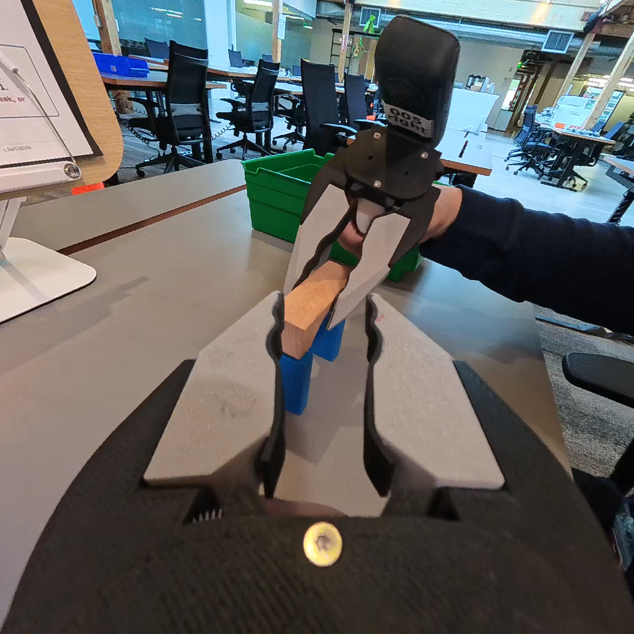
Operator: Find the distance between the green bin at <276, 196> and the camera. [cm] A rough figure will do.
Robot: 48 cm.
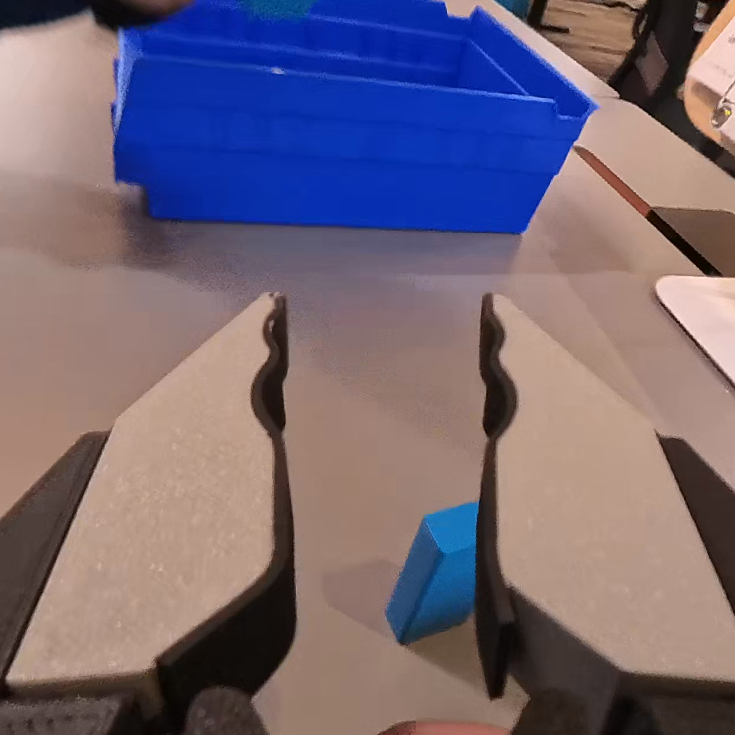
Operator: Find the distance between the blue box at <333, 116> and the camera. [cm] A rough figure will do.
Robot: 37 cm.
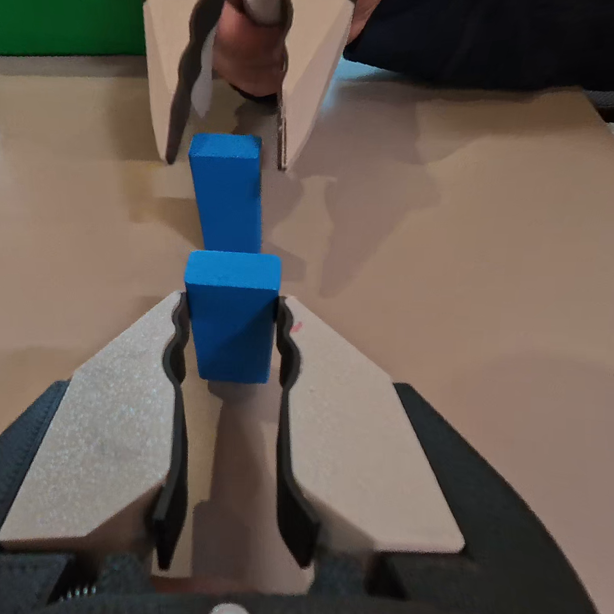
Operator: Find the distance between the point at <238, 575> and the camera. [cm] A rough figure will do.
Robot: 14 cm.
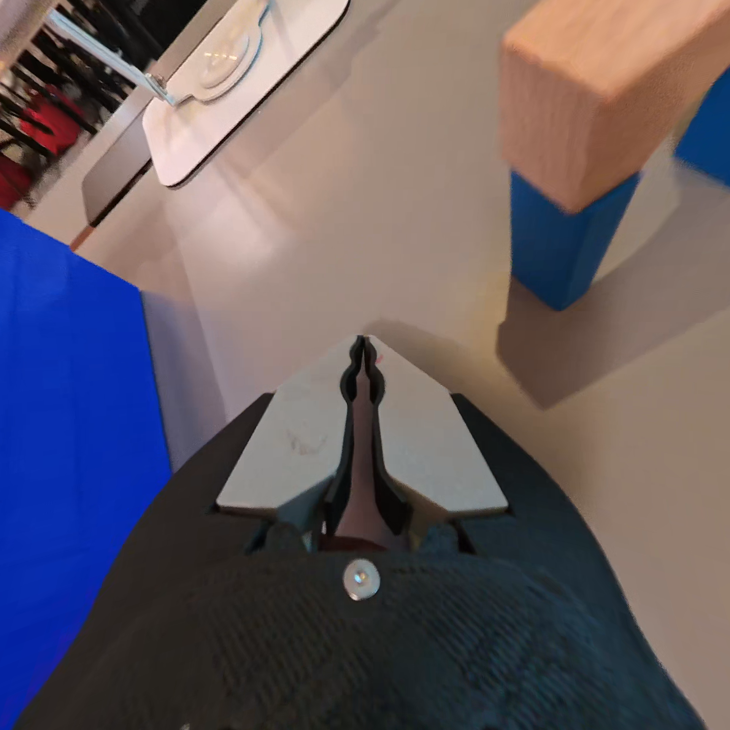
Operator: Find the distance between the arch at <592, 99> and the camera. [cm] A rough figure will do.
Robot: 5 cm.
